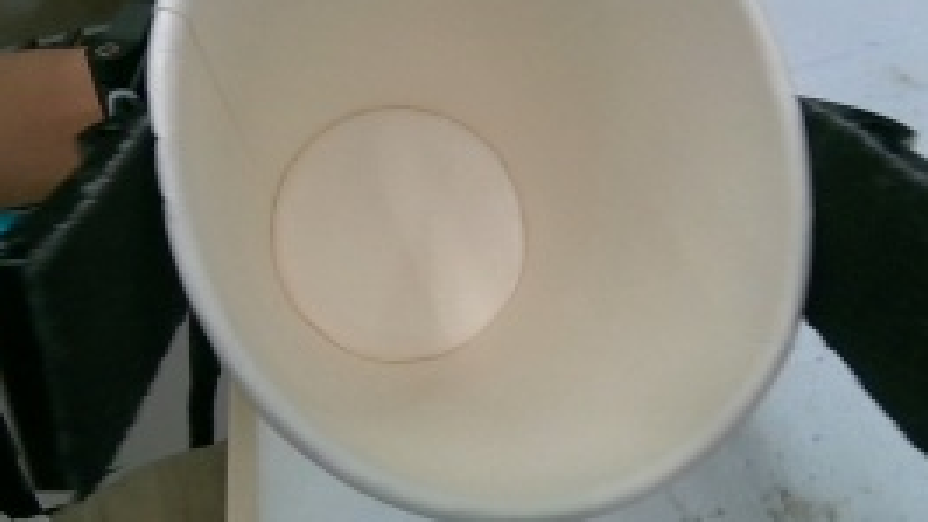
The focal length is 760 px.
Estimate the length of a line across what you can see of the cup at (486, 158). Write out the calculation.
Actual size ≈ 7.7 cm
Opposite edges: (171, 207), (797, 111)
Size in the image = √((797 − 171)² + (207 − 111)²) = 633 px
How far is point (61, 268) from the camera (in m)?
0.070
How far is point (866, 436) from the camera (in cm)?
25.7
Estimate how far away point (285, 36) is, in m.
0.122
